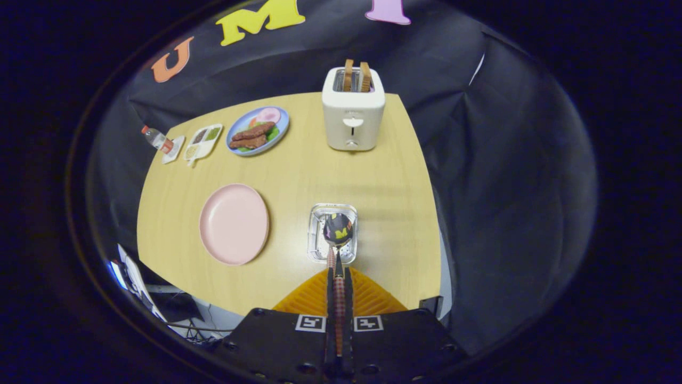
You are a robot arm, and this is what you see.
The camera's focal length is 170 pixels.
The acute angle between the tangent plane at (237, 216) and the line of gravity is 89°.
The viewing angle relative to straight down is 21°.
